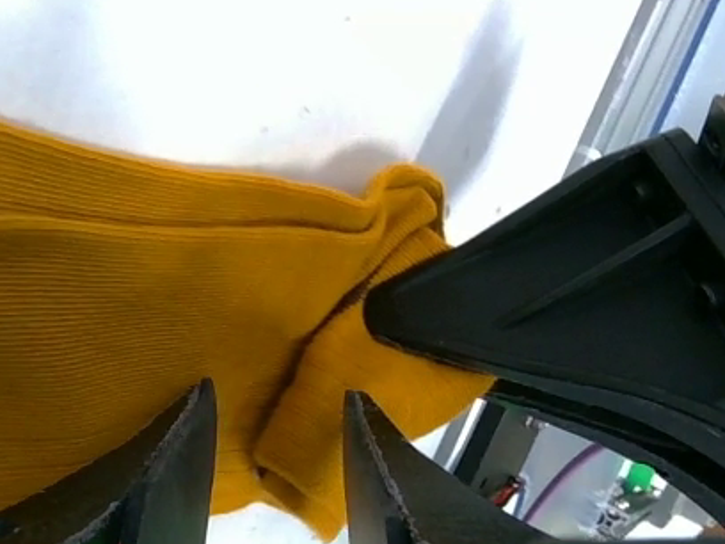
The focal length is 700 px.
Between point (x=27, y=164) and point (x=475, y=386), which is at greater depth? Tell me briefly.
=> I think point (x=475, y=386).
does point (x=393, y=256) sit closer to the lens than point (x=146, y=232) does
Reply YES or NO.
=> NO
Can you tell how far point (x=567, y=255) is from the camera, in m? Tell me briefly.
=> It's about 0.173 meters away.
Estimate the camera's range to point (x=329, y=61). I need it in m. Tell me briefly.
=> Its depth is about 0.158 meters.
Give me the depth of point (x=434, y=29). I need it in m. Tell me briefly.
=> Looks like 0.186 meters.
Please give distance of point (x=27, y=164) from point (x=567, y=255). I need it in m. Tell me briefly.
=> Looks like 0.123 meters.
